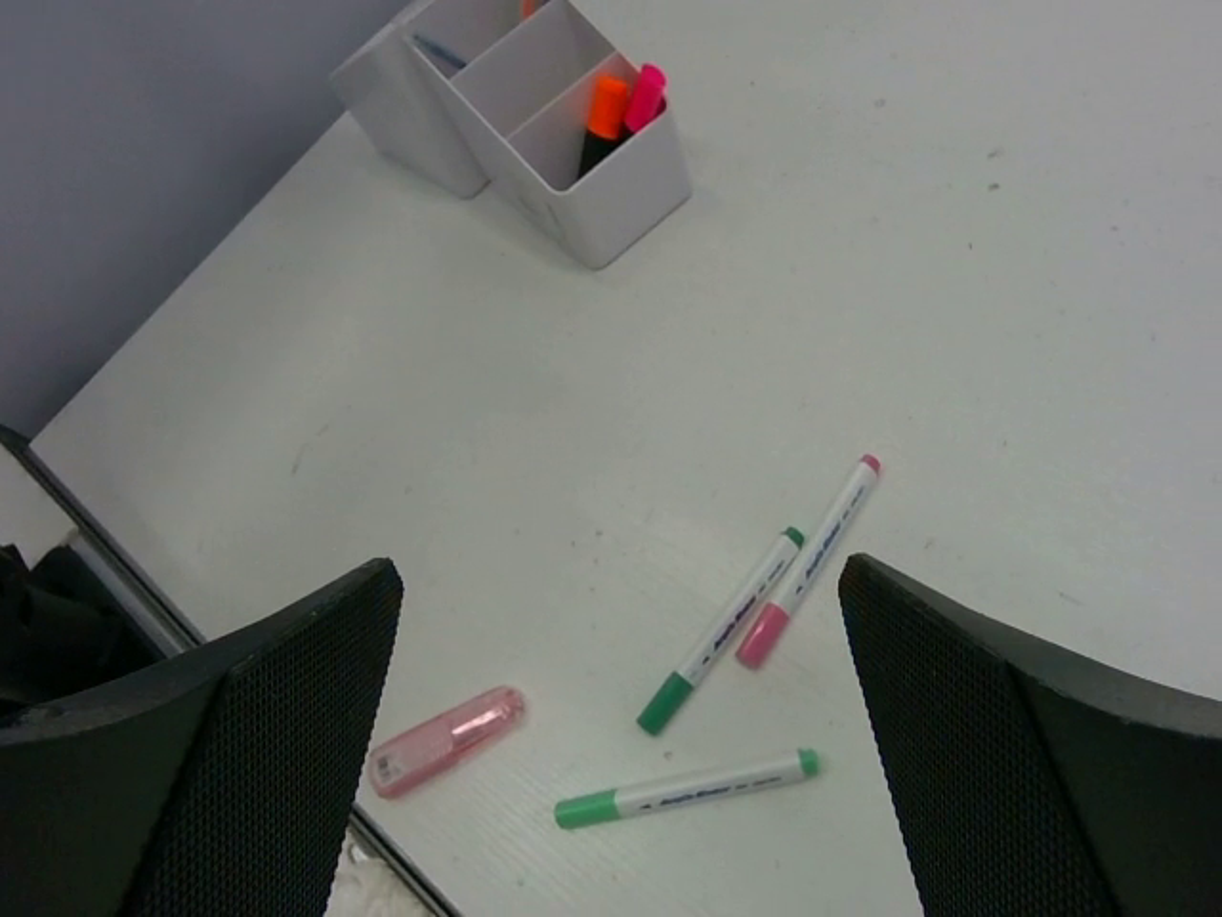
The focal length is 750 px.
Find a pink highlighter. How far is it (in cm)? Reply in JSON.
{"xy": [455, 734], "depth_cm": 37.4}
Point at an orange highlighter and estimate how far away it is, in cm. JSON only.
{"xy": [608, 106], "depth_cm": 45.8}
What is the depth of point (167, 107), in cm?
63.1
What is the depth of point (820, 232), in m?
0.467
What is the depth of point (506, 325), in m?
0.509
